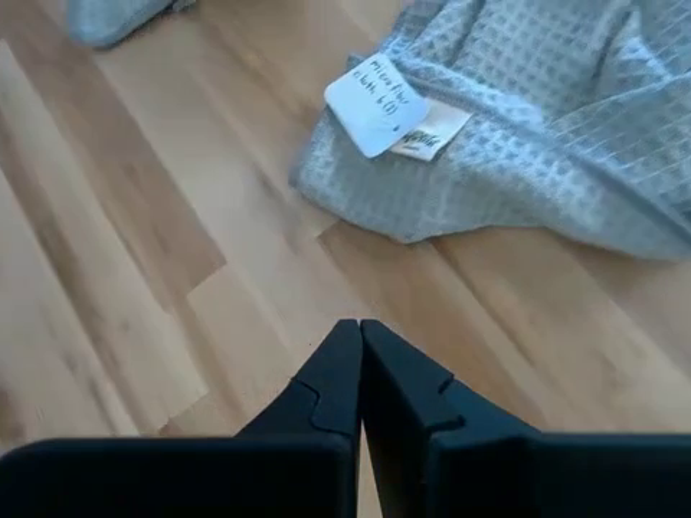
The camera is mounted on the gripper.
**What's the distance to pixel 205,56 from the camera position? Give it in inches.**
11 inches.

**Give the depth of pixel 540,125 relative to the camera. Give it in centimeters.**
21 centimeters.

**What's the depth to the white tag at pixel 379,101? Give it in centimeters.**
22 centimeters.

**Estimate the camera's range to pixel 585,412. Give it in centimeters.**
21 centimeters.

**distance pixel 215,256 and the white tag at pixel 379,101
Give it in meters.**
0.12 meters.

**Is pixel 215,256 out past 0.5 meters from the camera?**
No.

